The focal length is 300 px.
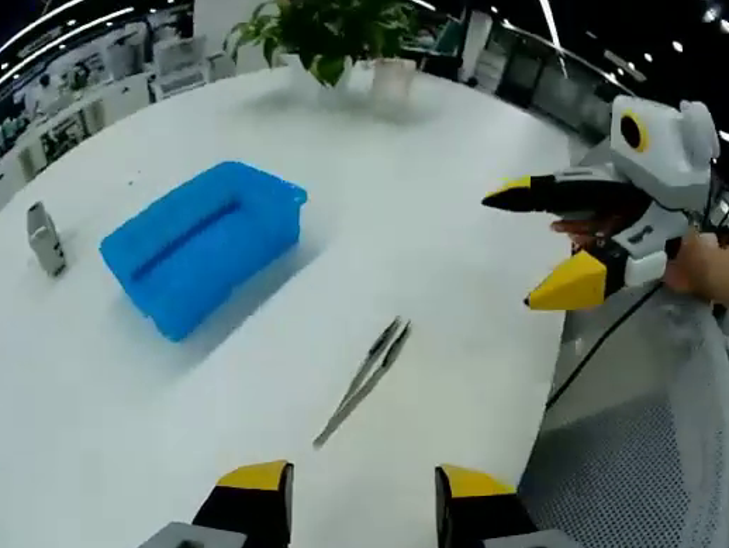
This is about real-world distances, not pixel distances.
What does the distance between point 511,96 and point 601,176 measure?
6.138m

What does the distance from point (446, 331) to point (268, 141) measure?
1.315ft

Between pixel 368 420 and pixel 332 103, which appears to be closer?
pixel 368 420

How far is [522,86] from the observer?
14.155 feet

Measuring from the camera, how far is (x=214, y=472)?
0.141m

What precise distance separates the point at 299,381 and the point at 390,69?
575 millimetres

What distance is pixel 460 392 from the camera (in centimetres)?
20.7

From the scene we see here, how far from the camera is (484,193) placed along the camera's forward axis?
0.421m

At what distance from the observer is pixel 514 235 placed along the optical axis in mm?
362

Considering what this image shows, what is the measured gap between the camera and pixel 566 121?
432.7 centimetres

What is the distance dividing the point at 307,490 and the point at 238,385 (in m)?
0.087

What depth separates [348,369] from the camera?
0.678 ft

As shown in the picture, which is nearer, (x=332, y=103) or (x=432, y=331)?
(x=432, y=331)

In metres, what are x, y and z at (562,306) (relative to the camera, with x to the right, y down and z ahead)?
(0.108, 0.014, 0.136)

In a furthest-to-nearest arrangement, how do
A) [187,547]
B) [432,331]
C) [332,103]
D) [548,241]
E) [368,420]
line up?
[332,103]
[548,241]
[432,331]
[368,420]
[187,547]

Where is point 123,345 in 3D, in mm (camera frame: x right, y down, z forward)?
(-204, 50, 184)

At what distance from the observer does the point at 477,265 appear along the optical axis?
0.306 m
